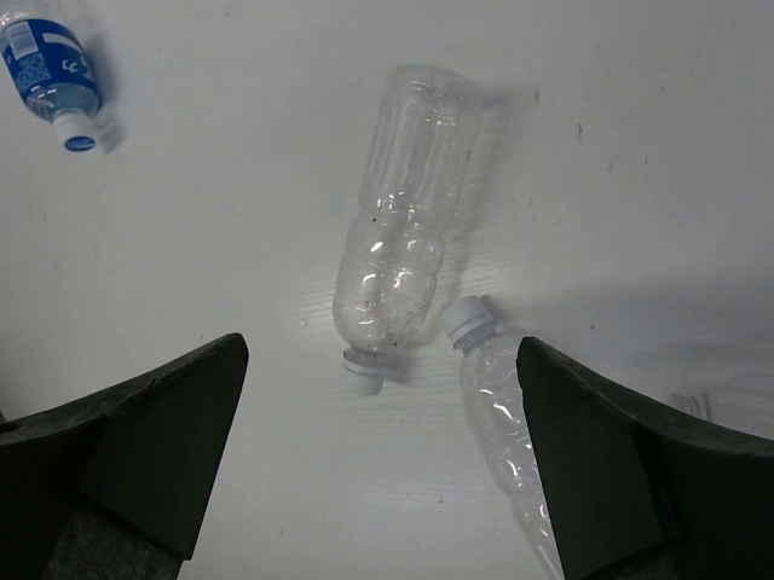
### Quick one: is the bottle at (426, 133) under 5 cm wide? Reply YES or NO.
NO

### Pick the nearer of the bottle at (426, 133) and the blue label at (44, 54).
The bottle, I think.

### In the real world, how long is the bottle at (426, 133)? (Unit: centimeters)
About 22.3 cm.

